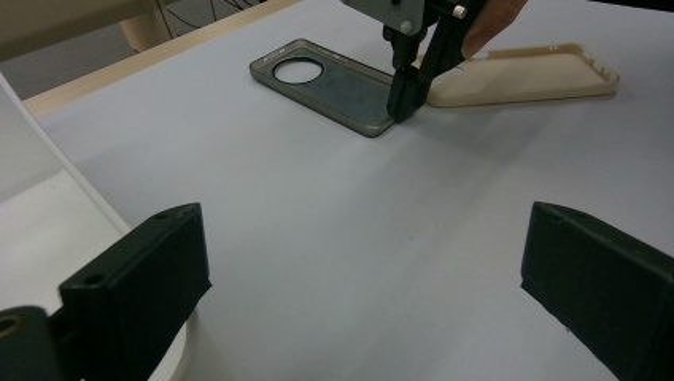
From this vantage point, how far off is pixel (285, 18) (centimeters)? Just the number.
46.5

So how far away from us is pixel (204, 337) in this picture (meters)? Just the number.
0.179

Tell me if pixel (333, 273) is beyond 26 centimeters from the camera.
No

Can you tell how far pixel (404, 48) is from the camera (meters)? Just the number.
0.259

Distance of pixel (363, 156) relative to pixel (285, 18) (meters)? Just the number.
0.298

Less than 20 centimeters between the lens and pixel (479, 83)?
No

